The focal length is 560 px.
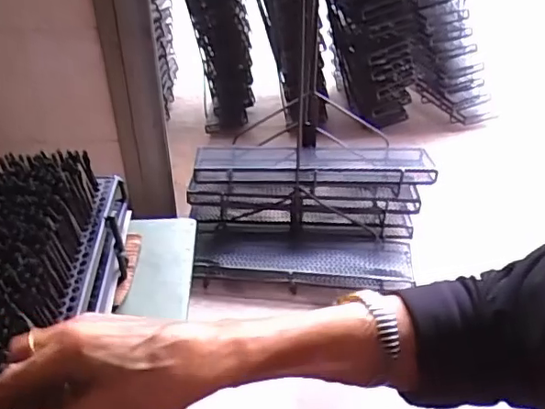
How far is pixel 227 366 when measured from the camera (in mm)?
314

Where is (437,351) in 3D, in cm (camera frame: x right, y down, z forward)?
(11.2, 10.0, 38.8)

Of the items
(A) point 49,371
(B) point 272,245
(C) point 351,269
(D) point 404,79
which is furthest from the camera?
(D) point 404,79

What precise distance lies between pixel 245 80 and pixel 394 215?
1.07m

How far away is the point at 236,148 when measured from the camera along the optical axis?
65.56 inches

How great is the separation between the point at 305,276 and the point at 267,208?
26.1 centimetres

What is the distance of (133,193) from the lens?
1.66 meters

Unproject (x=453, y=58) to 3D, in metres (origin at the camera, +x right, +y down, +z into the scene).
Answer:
(0.689, -0.557, 2.194)

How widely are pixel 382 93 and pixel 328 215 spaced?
902 millimetres

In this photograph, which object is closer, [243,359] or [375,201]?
[243,359]

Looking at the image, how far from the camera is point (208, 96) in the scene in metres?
2.73

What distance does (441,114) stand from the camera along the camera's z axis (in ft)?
7.88

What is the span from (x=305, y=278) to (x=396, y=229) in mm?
342

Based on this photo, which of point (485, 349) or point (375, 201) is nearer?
point (485, 349)

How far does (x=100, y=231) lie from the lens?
0.58 metres

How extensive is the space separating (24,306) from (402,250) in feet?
4.08

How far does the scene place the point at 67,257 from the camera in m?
0.52

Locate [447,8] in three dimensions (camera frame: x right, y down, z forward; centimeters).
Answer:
(64.0, -71.8, 211.3)

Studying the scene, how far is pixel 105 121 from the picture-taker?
1454 mm

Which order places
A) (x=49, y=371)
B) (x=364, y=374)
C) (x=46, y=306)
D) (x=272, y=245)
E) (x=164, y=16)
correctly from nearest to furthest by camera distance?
(x=49, y=371) < (x=364, y=374) < (x=46, y=306) < (x=272, y=245) < (x=164, y=16)

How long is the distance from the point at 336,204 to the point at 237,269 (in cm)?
35.7

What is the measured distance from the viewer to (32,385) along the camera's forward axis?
302 millimetres

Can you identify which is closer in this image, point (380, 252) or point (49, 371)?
point (49, 371)
